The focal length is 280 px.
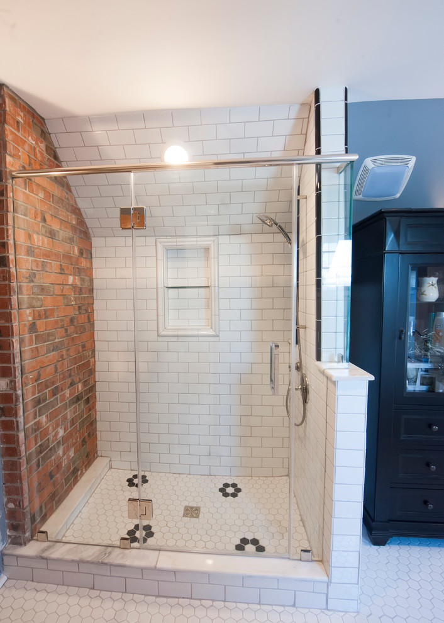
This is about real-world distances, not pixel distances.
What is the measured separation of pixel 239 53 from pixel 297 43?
0.78 feet

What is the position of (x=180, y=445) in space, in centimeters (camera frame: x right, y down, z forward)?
(-30, 96, 196)

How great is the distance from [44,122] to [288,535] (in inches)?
102

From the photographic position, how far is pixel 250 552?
1365 millimetres

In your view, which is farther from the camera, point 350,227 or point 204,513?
point 204,513

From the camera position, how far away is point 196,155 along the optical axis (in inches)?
64.5

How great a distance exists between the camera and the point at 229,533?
4.96 feet

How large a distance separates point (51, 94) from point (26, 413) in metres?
1.62

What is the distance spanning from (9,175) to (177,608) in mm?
2166

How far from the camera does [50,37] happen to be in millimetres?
1088

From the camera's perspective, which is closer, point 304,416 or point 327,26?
point 327,26

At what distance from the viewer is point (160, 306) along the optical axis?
1885 mm

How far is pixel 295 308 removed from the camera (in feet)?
4.58

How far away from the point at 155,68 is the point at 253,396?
191 centimetres

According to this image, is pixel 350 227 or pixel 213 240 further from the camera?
pixel 213 240

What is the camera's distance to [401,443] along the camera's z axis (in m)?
1.47

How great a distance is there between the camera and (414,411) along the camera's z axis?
1464 millimetres

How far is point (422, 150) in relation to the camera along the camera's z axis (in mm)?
1673

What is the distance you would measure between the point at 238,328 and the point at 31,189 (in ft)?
4.68

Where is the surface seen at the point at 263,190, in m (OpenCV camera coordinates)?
(0.26, -0.75, 1.71)

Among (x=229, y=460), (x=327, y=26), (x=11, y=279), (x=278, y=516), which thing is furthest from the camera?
(x=229, y=460)

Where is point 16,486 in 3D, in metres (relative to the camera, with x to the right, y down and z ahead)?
(-1.03, 0.87, 1.38)

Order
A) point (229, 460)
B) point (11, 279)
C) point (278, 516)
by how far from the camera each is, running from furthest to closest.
1. point (229, 460)
2. point (278, 516)
3. point (11, 279)
